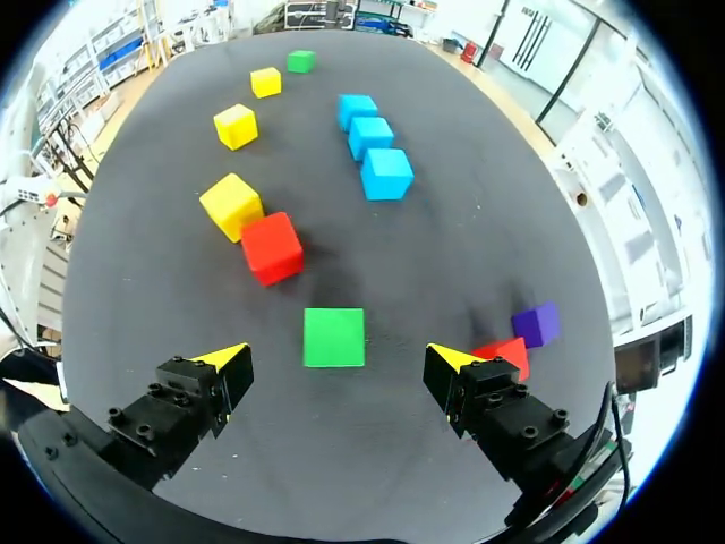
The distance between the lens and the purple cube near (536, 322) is thirteen centimetres.
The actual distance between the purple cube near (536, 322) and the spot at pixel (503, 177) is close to seventeen centimetres.
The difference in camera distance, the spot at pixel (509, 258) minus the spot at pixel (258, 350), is four centimetres.
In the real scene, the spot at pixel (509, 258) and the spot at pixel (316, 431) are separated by twenty centimetres, point to point.
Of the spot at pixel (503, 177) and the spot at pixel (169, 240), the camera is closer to the spot at pixel (169, 240).
